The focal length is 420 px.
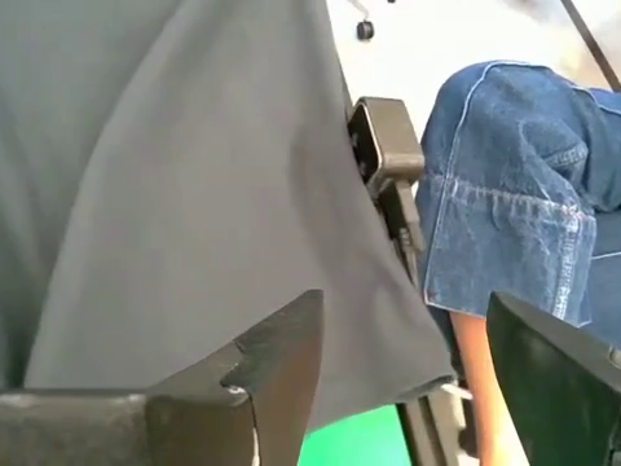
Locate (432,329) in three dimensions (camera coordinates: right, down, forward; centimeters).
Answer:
(6.7, 5.2, 22.1)

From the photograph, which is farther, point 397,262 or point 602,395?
point 397,262

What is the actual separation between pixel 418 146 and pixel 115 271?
16.0 cm

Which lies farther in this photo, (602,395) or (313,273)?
(313,273)

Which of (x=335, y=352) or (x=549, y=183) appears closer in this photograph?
(x=335, y=352)

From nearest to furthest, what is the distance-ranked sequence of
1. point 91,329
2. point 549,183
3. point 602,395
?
point 602,395, point 91,329, point 549,183

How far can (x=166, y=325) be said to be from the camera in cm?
20.7

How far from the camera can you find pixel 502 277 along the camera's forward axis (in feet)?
1.169

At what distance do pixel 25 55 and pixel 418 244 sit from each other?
0.763 feet

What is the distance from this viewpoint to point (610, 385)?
5.5 centimetres

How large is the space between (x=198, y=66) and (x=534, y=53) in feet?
6.166

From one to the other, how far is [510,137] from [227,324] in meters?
0.285

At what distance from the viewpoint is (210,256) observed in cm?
22.4

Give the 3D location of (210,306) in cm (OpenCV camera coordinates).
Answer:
(-4.9, 3.7, 21.5)

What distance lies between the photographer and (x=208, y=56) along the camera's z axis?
0.901ft

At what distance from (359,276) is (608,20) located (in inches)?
97.69

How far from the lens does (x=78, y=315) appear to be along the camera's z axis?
0.642 ft

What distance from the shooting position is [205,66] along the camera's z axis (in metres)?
0.270

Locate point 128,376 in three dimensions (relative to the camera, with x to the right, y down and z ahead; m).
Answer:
(-0.080, 0.063, 0.193)

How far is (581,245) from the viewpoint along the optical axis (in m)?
0.355

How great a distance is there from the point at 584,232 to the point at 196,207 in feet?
1.092

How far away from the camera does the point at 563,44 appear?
1.767m

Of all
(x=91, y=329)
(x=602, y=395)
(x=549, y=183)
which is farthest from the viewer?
(x=549, y=183)
